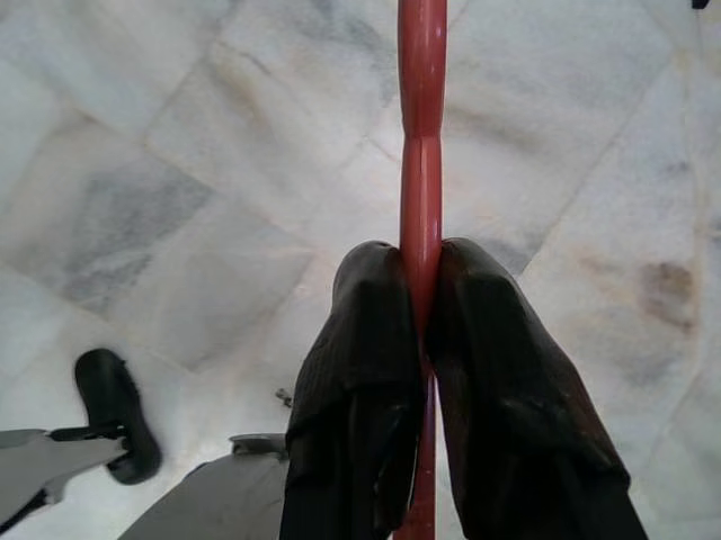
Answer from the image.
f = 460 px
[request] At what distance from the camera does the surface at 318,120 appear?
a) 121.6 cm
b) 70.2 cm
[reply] b)
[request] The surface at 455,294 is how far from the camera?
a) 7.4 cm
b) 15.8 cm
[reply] a)
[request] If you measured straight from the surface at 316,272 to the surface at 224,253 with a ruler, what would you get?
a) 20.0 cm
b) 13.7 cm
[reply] b)
